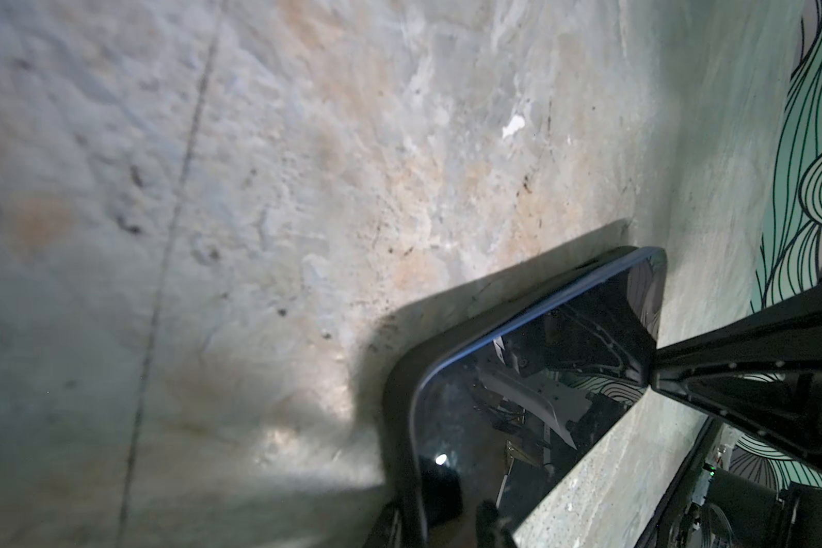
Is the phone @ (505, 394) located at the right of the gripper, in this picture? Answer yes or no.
yes
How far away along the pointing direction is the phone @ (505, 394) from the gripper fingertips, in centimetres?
1.8 cm
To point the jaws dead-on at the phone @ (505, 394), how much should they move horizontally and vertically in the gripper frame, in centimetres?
right 2.0 cm, then up 2.5 cm
